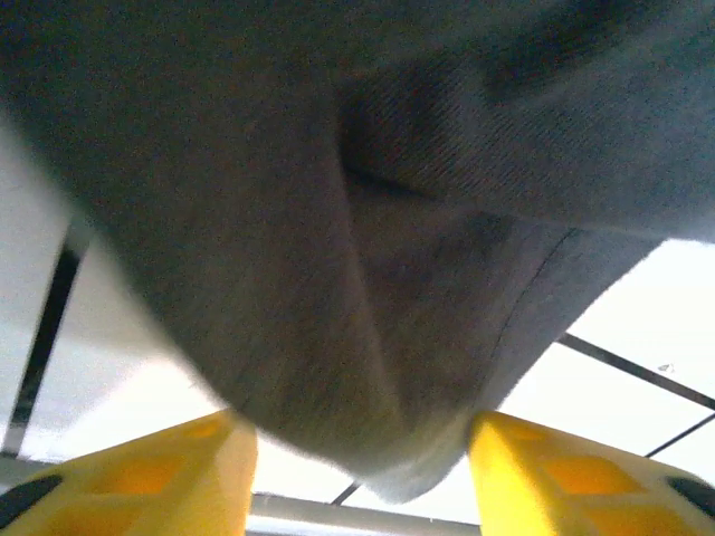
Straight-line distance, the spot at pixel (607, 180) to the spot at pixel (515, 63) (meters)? Somewhere around 0.027 meters.
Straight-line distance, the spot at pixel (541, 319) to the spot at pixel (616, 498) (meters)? Somewhere around 0.048 meters.
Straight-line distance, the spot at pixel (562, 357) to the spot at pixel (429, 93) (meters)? Somewhere around 0.087 meters.
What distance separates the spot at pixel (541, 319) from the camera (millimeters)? That's 103 millimeters.
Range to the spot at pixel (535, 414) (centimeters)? It's 13.8 centimeters away.
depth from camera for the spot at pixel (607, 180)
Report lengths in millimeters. That's 77 millimeters.
